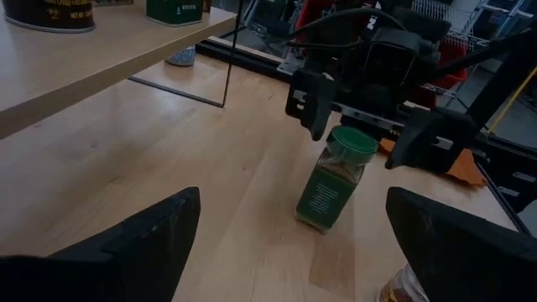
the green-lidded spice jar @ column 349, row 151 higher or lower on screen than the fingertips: Higher.
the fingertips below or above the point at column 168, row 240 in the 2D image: Above.
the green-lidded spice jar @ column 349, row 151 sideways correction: 5.8 cm to the right.
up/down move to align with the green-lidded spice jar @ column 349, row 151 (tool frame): 2.3 cm down.
